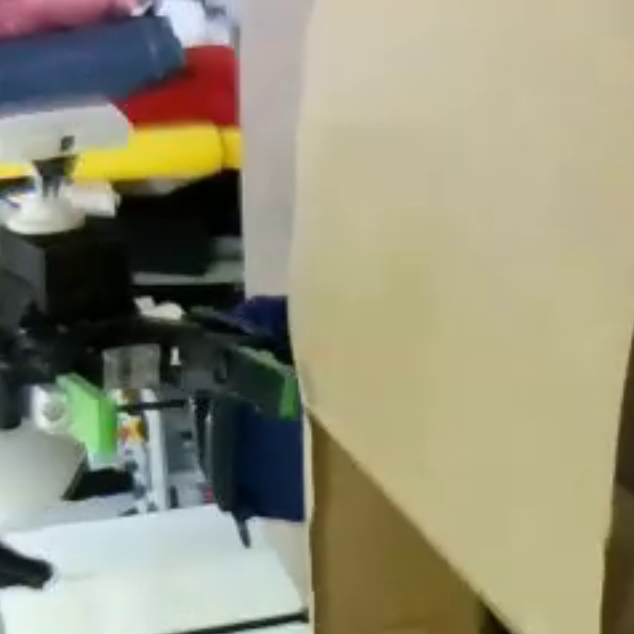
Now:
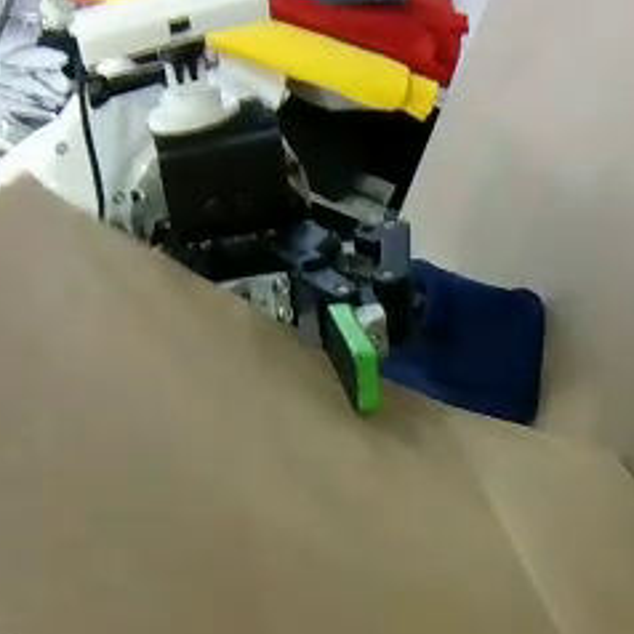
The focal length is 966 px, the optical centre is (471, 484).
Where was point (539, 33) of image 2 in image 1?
[289, 56]
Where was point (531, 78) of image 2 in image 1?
[298, 98]
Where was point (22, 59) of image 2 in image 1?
out of view
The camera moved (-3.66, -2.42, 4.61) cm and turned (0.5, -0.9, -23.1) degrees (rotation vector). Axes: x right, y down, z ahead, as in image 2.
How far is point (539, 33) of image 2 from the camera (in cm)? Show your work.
In image 1: (289, 56)
Lens distortion: too large to triangulate
Estimated depth ≈ 61.3 cm
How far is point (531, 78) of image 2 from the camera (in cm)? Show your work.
In image 1: (298, 98)
Lens distortion: too large to triangulate
Estimated depth ≈ 60.5 cm
